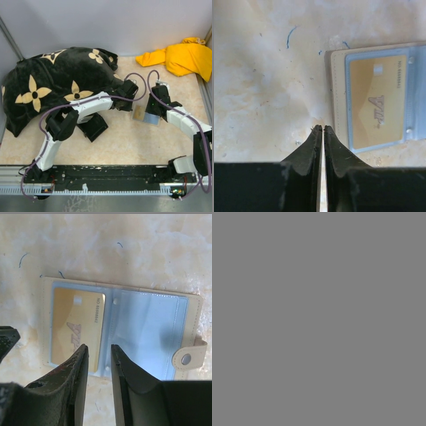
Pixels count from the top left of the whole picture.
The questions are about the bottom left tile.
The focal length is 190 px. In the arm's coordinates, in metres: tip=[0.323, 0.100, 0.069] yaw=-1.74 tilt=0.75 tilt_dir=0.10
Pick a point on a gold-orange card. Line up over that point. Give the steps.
Gold-orange card: pixel (76, 324)
Spot straight below the gripper: (112, 333)
Gap right in the image ≈ -0.041 m
Gap up in the image ≈ 0.008 m
Image right, in the arm's axes = (cos(yaw), sin(yaw)) = (cos(-1.74), sin(-1.74)) = (-0.168, -0.986)
Image up, in the arm's axes = (-sin(yaw), cos(yaw)) = (0.986, -0.168)
Move = gap right × image right + gap up × image up = -0.041 × (-0.168, -0.986) + 0.008 × (0.986, -0.168) = (0.015, 0.039) m
New position = tip + move = (0.323, 0.100) + (0.015, 0.039) = (0.338, 0.139) m
Distance to move = √(0.015² + 0.039²) = 0.042 m
Lined up to begin with (within 0.02 m)? 0.042 ≥ 0.02, so no
